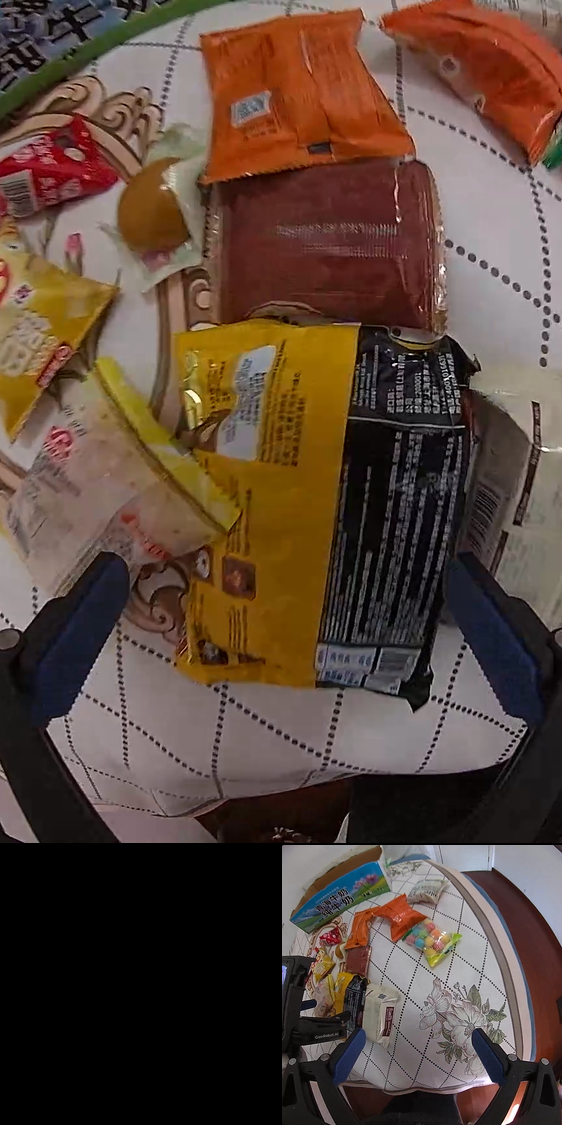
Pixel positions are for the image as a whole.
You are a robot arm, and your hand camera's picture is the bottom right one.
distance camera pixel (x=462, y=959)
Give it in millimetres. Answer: 222
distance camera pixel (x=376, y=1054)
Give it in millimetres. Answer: 229
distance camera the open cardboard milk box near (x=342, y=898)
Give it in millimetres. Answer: 255
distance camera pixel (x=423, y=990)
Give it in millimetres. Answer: 222
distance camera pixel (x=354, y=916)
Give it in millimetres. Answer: 271
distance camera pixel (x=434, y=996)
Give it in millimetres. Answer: 218
